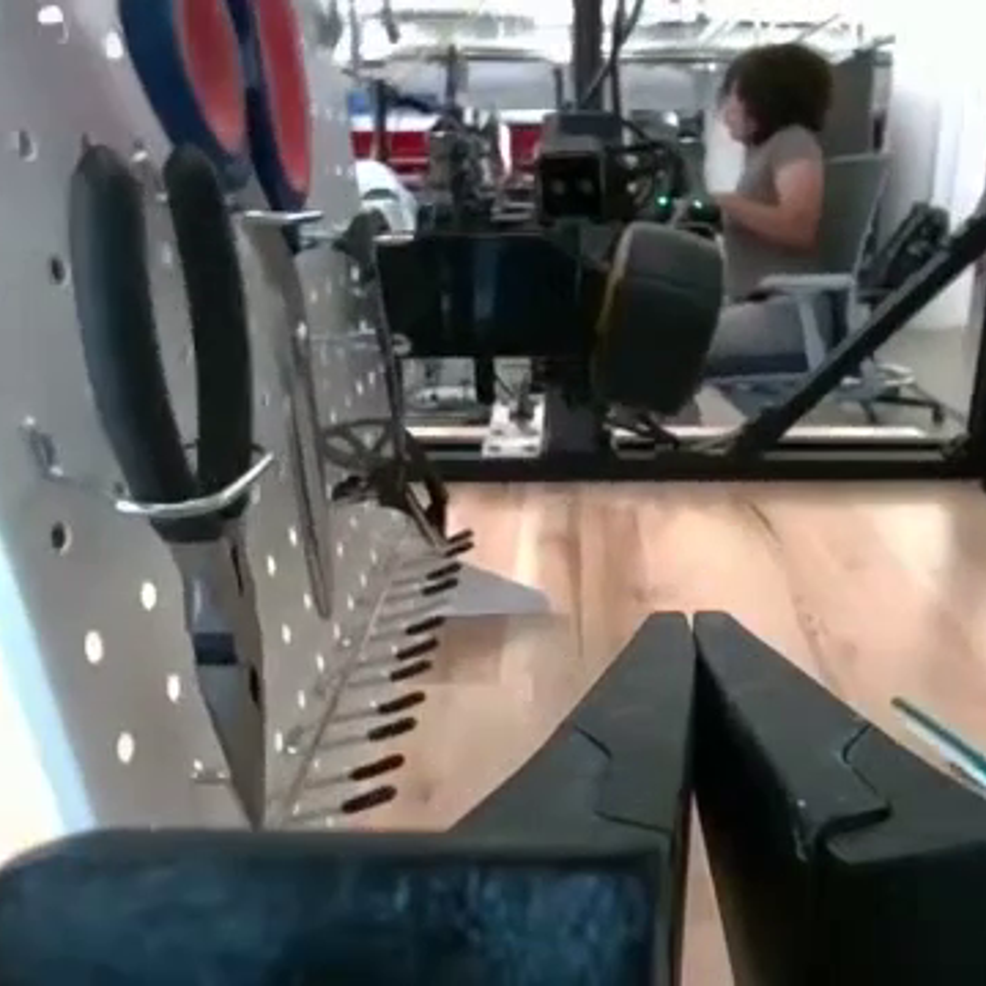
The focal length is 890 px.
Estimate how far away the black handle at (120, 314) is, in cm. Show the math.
True size ≈ 6.3 cm
Endpoints: (89, 149), (156, 502)
Size in the image = √((156 - 89)² + (502 - 149)²) = 359 px
Depth = focal length × true size / size in the image = 890 × 6.3 / 359 = 15.6 cm
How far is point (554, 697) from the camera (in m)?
0.45
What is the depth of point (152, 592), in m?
0.21
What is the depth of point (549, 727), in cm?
42.7
